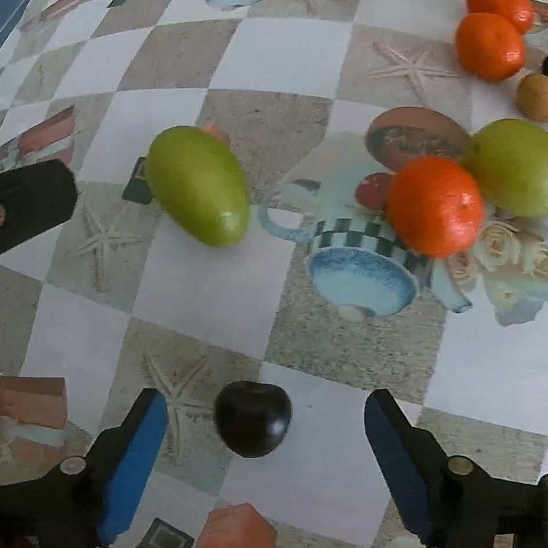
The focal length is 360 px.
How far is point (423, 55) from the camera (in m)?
0.140
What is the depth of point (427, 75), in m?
0.139
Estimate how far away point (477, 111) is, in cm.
13.1
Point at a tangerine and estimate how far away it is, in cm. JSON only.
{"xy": [435, 206], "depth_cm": 10.7}
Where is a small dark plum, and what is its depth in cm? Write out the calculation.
Position in the image: (254, 418)
Endpoints: (213, 419), (291, 419)
Apparent span = 291 - 213 = 78 px
Real span ≈ 2.8 cm
Distance from the camera = focal length · real span / apparent span = 360 · 2.8 / 78 = 12.9 cm
